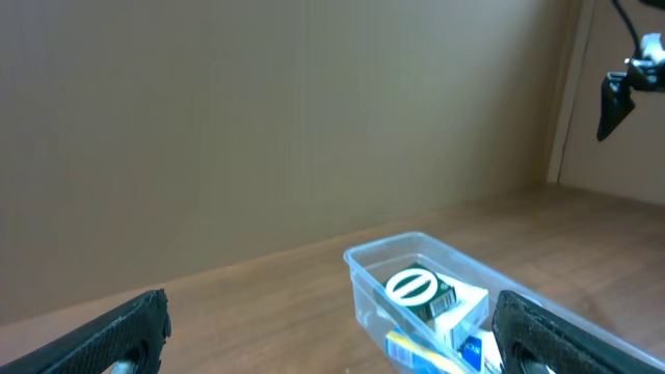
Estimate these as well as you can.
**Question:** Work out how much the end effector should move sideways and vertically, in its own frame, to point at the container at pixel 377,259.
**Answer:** To center the container at pixel 377,259 on the tool axis, the gripper moves 6.1 cm right and 22.1 cm down.

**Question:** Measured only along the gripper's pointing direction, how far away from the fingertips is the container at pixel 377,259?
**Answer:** In the gripper's forward direction, the gap from the tips to the container at pixel 377,259 measures 30.5 cm.

